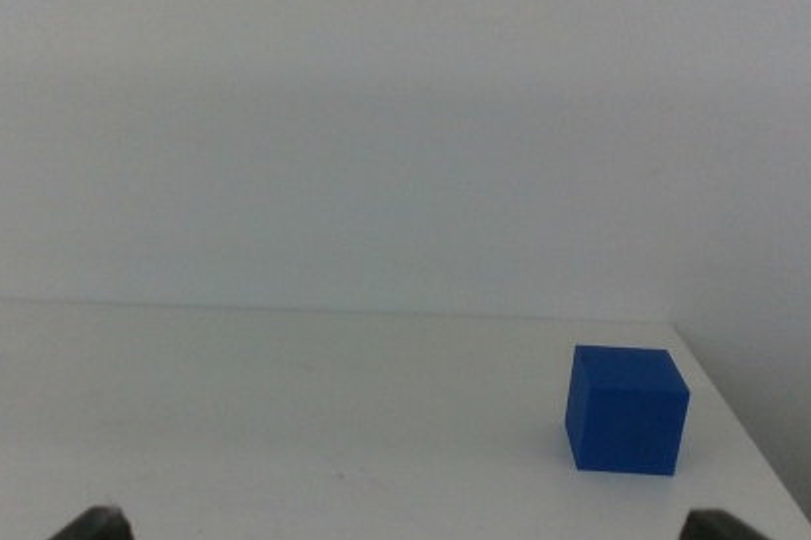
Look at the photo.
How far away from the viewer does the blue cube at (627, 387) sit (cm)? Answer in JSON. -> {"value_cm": 46.3}
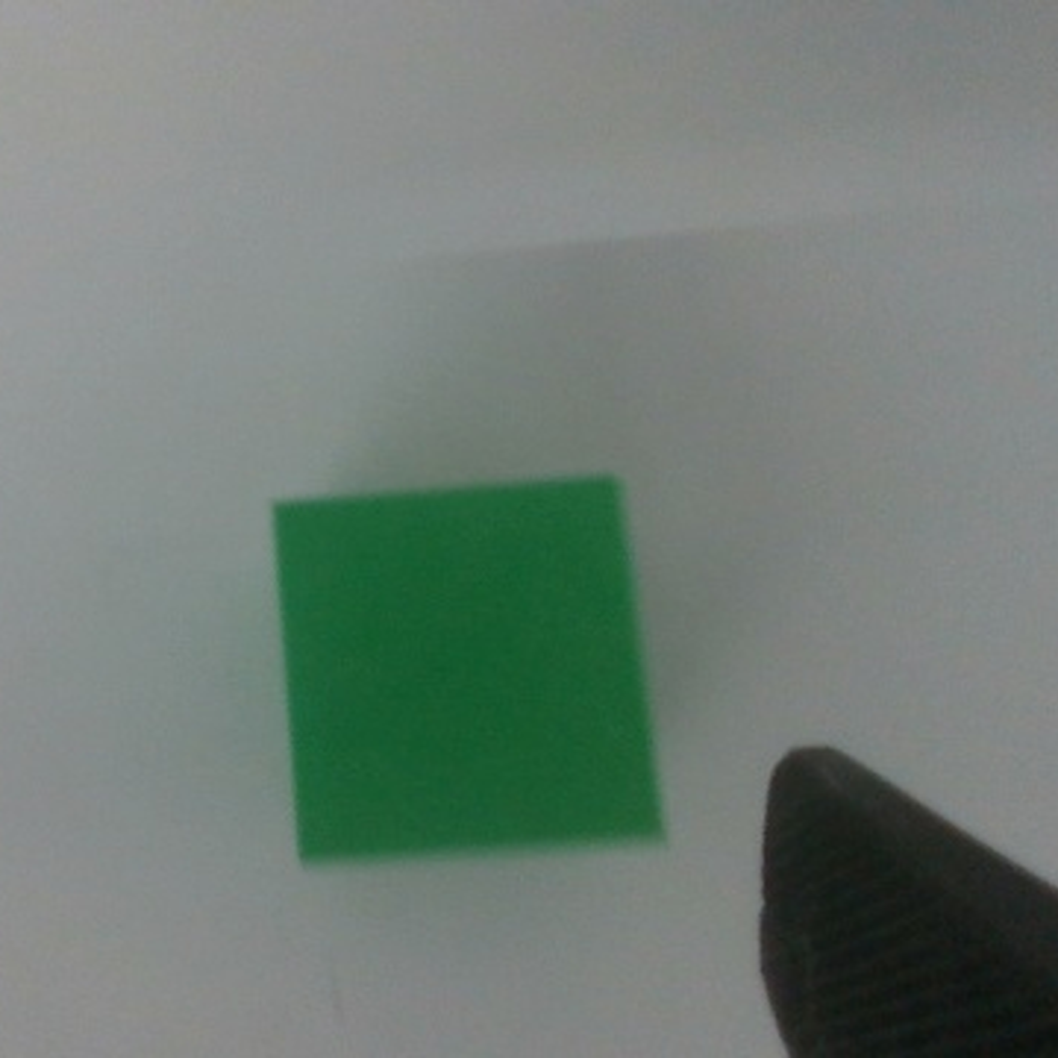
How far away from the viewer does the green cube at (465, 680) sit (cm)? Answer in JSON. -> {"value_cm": 18.3}
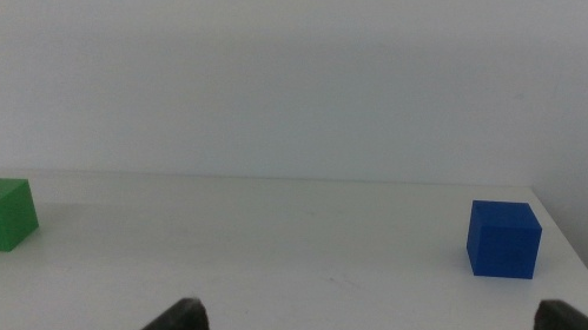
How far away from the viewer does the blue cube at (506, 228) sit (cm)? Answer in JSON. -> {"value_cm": 46.2}
